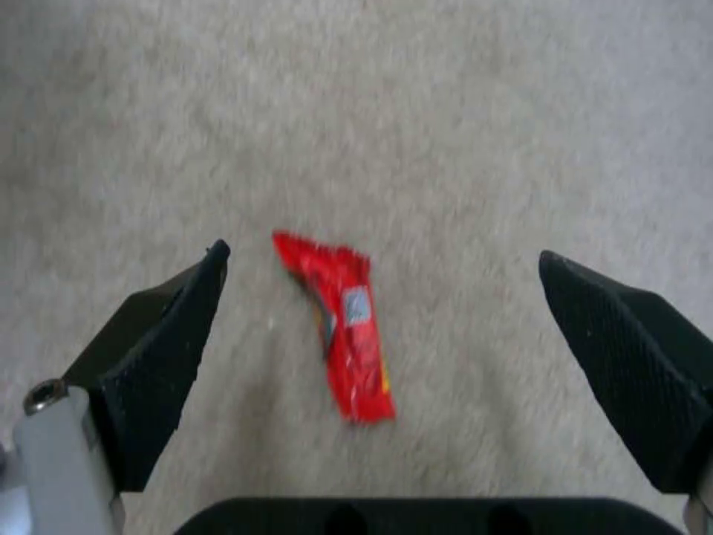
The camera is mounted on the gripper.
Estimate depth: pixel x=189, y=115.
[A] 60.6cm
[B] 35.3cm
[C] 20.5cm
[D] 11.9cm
[C]
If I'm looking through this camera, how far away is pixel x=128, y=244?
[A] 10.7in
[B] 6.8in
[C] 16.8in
[B]
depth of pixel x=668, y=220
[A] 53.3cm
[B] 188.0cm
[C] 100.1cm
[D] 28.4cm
[D]
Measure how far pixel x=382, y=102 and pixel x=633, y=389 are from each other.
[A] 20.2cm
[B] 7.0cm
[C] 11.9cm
[A]
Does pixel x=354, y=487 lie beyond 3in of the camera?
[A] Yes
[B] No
[A]
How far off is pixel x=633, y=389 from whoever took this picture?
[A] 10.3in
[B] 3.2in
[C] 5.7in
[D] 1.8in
[B]
